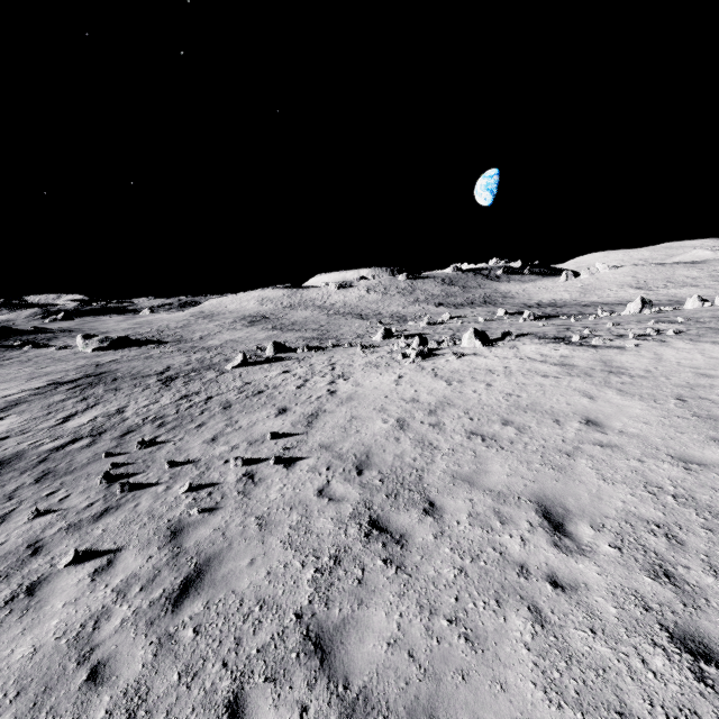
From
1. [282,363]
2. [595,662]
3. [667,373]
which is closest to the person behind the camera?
[595,662]

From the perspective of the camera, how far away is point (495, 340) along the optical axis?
22.0 meters

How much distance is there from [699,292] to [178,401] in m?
70.7

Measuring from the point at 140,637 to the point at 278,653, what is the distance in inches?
78.0

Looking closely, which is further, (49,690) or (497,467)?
(497,467)

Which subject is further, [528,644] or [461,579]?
[461,579]

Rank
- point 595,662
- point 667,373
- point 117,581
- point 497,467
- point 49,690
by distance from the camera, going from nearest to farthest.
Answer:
1. point 595,662
2. point 49,690
3. point 117,581
4. point 497,467
5. point 667,373

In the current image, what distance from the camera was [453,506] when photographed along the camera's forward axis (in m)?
6.59

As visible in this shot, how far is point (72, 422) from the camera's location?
55.9ft

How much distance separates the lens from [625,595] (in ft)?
14.3

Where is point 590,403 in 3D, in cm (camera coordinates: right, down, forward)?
(629, 121, 980)

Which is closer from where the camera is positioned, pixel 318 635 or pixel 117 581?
pixel 318 635

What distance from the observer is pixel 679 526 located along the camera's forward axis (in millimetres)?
5227

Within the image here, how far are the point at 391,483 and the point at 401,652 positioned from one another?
3596 mm

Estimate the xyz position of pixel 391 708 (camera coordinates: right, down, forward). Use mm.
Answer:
(319, 3472, 3578)

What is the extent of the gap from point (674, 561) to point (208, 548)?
7.03 meters

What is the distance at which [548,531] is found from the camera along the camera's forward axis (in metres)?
5.58

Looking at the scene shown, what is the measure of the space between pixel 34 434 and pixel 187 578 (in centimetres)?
1541

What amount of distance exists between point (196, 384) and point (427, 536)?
20.7m

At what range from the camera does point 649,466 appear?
263 inches

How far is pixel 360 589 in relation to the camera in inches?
199

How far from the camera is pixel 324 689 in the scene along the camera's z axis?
384 cm

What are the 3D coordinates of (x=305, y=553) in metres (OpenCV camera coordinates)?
(-0.90, 3.19, 5.92)
